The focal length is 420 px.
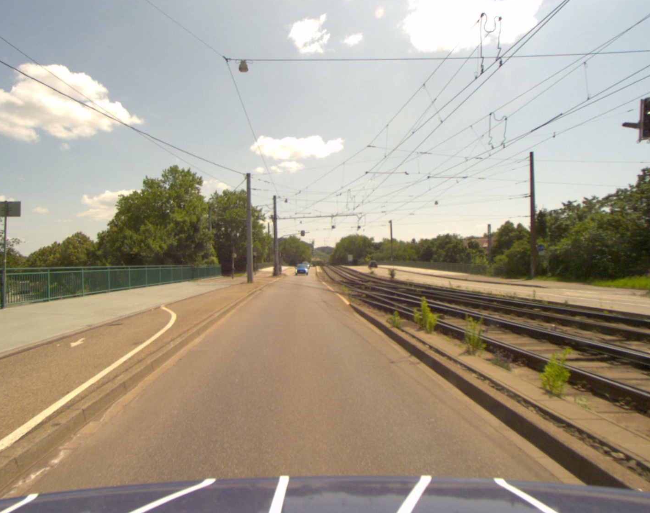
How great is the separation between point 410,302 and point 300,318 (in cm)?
628

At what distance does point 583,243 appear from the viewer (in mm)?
36197

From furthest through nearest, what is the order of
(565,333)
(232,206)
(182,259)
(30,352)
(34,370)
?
(232,206)
(182,259)
(565,333)
(30,352)
(34,370)

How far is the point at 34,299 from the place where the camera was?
46.6ft

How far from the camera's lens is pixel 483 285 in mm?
32957

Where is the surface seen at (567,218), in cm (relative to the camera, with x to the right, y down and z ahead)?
(2233, -353, 4193)

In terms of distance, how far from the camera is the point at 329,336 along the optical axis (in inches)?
376

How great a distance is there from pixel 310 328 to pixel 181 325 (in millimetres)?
3269

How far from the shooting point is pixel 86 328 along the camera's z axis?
10.3m

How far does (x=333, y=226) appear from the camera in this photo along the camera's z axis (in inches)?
1950

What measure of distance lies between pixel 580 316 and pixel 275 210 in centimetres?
4571

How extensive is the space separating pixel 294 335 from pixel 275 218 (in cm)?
4482

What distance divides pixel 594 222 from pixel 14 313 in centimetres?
3796

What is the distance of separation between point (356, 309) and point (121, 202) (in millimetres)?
43414

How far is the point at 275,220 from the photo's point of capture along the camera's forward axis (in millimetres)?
55062

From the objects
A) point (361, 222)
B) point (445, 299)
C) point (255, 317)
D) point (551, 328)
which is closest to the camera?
point (551, 328)

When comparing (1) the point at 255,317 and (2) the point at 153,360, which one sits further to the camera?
(1) the point at 255,317

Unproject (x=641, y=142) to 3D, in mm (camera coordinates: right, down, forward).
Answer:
(8987, -3263, 13155)

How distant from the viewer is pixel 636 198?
1433 inches

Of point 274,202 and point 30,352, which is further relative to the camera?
point 274,202

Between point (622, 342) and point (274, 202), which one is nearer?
point (622, 342)

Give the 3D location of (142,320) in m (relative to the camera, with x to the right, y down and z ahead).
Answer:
(-5.42, 1.87, 11.77)

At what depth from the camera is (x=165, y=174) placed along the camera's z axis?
5305 cm
